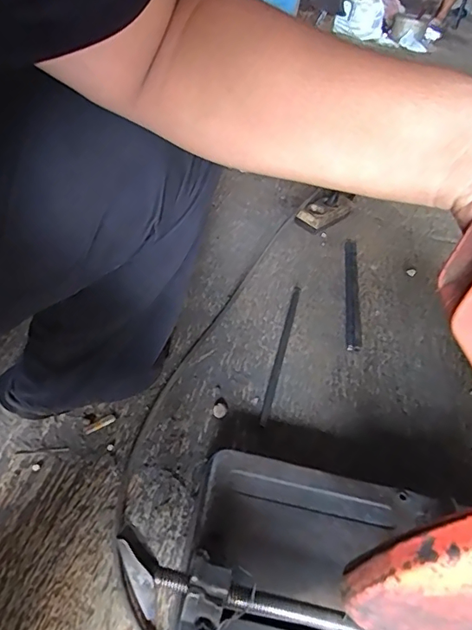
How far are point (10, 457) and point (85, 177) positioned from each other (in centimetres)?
40.9

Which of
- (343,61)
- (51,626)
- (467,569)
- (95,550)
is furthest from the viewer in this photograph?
(95,550)

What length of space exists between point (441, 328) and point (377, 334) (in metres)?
0.129

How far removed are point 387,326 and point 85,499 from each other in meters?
0.561

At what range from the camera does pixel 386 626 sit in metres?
0.242

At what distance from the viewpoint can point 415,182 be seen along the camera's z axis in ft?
0.779

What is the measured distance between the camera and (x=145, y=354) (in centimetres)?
57.5

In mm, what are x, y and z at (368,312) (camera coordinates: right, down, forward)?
(238, -7, 886)

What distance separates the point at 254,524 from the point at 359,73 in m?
0.456

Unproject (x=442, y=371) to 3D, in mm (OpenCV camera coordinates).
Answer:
(336, 89, 815)

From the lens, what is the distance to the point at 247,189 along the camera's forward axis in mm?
1121

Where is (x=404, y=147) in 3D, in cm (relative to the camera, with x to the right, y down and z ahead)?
(8.1, -8.1, 22.9)

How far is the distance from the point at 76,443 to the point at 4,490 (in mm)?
95

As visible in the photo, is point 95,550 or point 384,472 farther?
point 384,472

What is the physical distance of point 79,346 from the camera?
1.637ft

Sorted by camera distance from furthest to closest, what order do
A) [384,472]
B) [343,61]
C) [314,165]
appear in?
[384,472]
[314,165]
[343,61]

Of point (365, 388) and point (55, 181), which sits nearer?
point (55, 181)

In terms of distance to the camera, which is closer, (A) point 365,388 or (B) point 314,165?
(B) point 314,165

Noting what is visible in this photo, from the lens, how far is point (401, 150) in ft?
0.758

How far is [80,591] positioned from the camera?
1.710 feet

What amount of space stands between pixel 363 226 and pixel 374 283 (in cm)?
17.5

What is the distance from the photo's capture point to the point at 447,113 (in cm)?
21.2

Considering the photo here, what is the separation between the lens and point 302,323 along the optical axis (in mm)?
838
